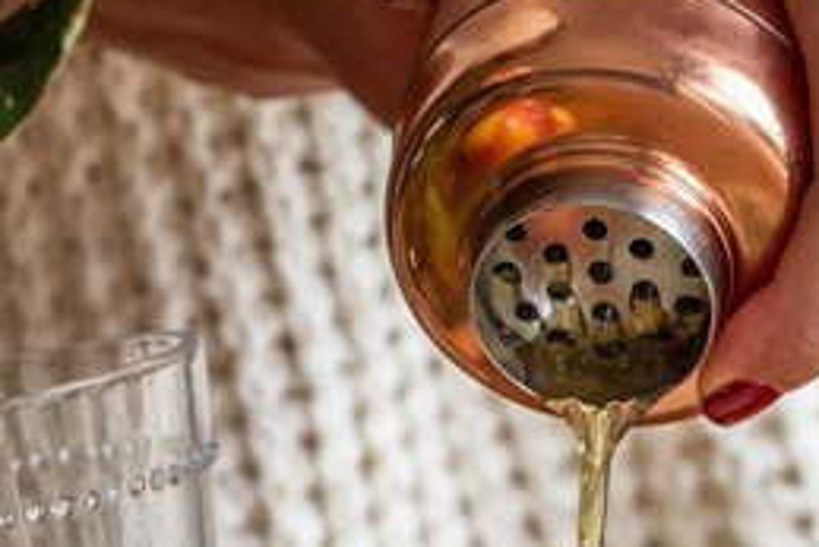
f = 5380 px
The shaker perforated lid located at (x=599, y=292) is how far from the copper cocktail shaker located at (x=599, y=96)?
A. 37 mm
B. 148 mm
C. 74 mm

A

How far back from the lens is the shaker perforated lid located at (x=599, y=292)?
A. 875 mm
B. 595 mm
C. 404 mm
D. 1287 mm

A

Width of the shaker perforated lid located at (x=599, y=292) please.
A. 27 mm
B. 42 mm

B

